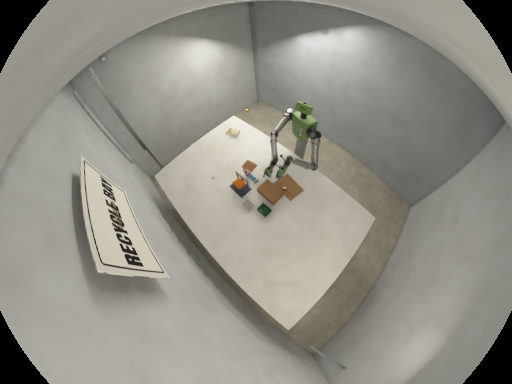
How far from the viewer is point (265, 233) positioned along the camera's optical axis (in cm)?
174.0

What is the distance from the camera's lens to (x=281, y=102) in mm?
3506

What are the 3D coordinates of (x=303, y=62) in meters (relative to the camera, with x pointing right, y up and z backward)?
(0.836, 2.279, -2.303)

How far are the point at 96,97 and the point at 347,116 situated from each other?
4057 mm

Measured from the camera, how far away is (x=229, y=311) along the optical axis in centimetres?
134.7

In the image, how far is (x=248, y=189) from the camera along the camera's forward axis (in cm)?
196.0

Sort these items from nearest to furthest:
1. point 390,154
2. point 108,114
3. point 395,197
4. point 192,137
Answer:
point 108,114 → point 390,154 → point 395,197 → point 192,137

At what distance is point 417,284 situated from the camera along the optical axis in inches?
42.40

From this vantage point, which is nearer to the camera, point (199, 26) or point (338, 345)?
point (338, 345)

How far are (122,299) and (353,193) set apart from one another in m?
3.230

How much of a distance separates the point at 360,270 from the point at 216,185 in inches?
97.58

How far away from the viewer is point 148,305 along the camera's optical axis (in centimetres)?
57.7

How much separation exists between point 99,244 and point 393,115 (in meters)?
3.300

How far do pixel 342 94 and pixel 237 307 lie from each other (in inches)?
135.48

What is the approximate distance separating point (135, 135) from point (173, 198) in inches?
51.01

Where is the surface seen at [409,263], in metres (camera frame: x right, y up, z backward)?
(2.086, -0.971, -1.489)

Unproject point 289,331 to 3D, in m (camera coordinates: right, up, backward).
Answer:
(0.476, -1.984, -1.813)

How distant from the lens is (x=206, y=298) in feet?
4.016

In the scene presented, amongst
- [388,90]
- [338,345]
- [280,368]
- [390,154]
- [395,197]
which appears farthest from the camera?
[395,197]

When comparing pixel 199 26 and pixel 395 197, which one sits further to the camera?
pixel 395 197

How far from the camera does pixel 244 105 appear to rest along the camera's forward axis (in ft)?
12.653

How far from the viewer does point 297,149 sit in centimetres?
218.5

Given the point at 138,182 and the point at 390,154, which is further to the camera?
the point at 390,154
